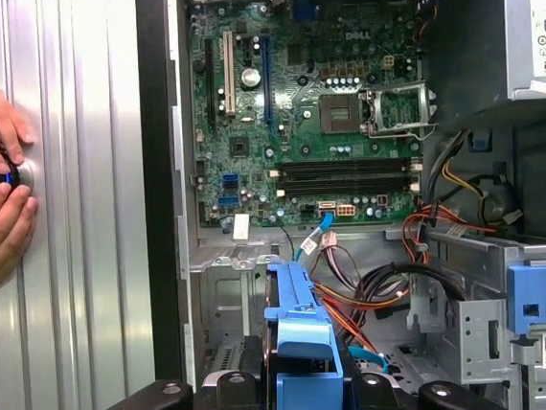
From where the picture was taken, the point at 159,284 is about 0.258 meters away.
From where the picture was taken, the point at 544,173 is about 0.372 meters away.
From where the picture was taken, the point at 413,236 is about 0.403 meters away.
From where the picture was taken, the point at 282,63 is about 0.410 meters away.
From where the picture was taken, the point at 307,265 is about 0.420 meters away.
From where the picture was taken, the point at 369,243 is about 0.424 meters away.
